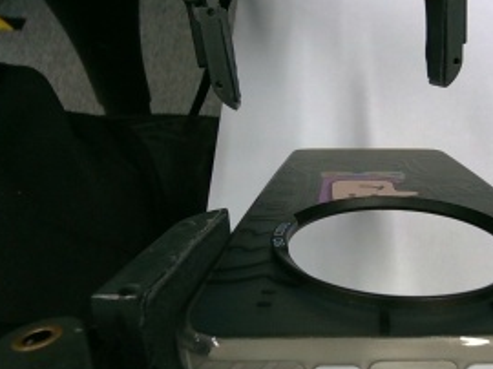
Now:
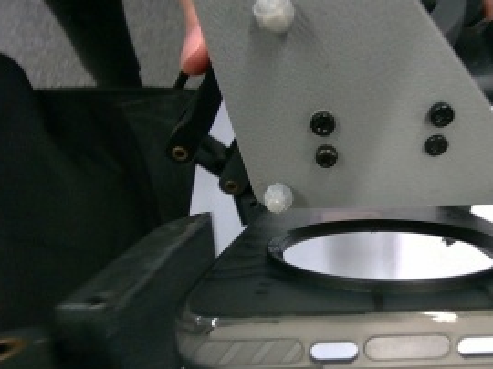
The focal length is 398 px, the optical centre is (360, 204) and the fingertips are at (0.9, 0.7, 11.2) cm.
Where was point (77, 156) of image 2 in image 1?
[98, 153]
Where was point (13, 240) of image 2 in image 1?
[36, 222]
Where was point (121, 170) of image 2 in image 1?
[137, 172]
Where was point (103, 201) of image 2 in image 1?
[119, 196]
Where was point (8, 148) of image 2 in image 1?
[35, 140]
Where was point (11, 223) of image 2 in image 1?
[35, 206]
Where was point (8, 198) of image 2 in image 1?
[33, 182]
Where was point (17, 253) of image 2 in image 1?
[38, 234]
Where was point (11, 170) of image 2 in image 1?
[37, 159]
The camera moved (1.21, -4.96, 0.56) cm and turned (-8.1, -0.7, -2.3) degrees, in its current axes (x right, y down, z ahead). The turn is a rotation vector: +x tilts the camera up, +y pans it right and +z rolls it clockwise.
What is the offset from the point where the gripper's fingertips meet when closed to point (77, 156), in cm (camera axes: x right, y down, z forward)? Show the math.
Same point in image 1: (98, 153)
Lens distortion: small
Corrected for the turn = (98, 153) rotated by (8.1, 0.7, 2.3) degrees = (100, 84)
Shift in y = 84 - 156 = -72 px
Pixels from centre = 84 - 204 = -120 px
Depth = (focal length · move down - pixels from centre · move ahead) / shift = (398 · (-4.96) - (-120) · 0.56) / (-72) = (-1974.08 - (-67.2)) / (-72) = -1906.88 / (-72) = 26.5 cm
Right of the camera ≈ -19.1 cm
Down from the camera ≈ -3.2 cm
From the fingertips = (right, down, depth) - fingertips = (-19.1, -3.2, 26.5) - (0.9, 0.7, 11.2) = (-20.0, -3.9, 15.3) cm
Between the fingers? no
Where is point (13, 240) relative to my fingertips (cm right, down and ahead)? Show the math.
Same point in image 1: (36, 222)
Lens distortion: small
Corrected for the turn = (36, 222) rotated by (8.1, 0.7, 2.3) degrees = (43, 153)
Shift in y = 153 - 240 = -87 px
Pixels from centre = 153 - 204 = -51 px
Depth = (focal length · move down - pixels from centre · move ahead) / shift = (398 · (-4.96) - (-51) · 0.56) / (-87) = (-1974.08 - (-28.56)) / (-87) = -1945.52 / (-87) = 22.4 cm
Right of the camera ≈ -19.8 cm
Down from the camera ≈ 2.0 cm
From the fingertips = (right, down, depth) - fingertips = (-19.8, 2.0, 22.4) - (0.9, 0.7, 11.2) = (-20.7, 1.3, 11.2) cm
Between the fingers? no
